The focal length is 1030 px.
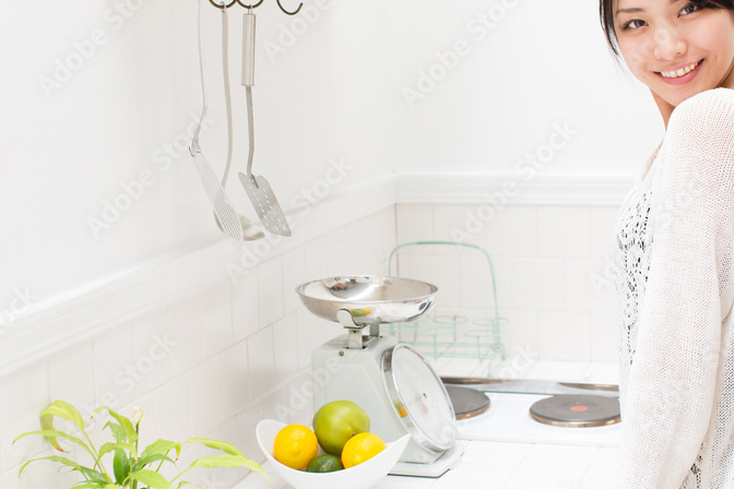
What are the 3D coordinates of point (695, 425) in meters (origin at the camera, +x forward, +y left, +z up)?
(1.03, -0.33, -0.18)

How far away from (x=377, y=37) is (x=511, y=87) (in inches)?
12.9

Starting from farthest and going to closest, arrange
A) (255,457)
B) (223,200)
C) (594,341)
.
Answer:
(594,341) → (255,457) → (223,200)

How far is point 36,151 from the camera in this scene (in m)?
1.24

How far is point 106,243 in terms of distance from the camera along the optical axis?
4.54 ft

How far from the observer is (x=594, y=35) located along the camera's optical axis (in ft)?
7.44

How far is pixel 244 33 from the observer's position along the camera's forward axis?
1.58 metres

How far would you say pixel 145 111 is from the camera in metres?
1.46

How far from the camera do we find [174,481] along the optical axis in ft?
5.00

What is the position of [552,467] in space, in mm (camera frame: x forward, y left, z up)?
(1731, -311, -374)

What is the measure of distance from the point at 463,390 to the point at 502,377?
0.19m

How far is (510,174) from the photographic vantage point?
7.82ft

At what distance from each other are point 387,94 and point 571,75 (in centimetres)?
43

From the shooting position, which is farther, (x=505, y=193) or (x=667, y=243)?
(x=505, y=193)

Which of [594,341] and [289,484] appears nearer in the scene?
[289,484]

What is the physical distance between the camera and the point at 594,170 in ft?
7.62

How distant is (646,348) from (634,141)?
52.2 inches

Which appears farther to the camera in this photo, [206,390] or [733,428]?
[206,390]

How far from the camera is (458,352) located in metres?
2.44

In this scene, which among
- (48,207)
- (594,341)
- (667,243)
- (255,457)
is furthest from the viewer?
(594,341)

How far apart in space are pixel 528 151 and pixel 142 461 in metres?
1.38

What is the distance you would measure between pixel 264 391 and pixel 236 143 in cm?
44

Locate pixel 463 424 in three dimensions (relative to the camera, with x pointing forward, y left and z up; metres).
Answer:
(1.97, -0.18, -0.34)
